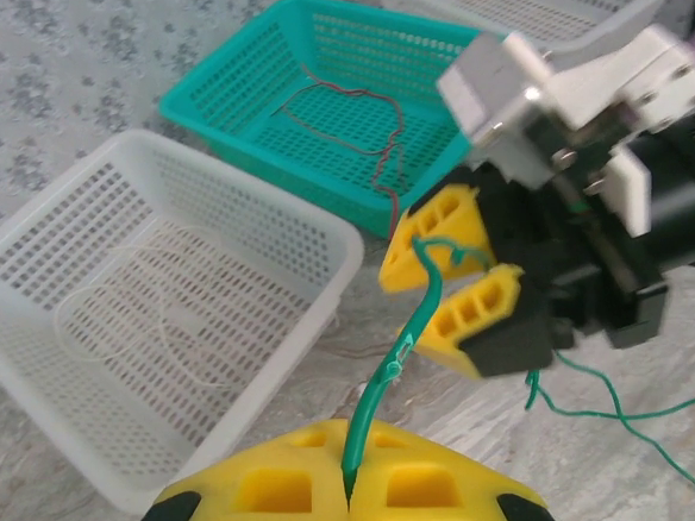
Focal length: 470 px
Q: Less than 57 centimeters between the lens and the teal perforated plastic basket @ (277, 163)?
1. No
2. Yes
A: 2. Yes
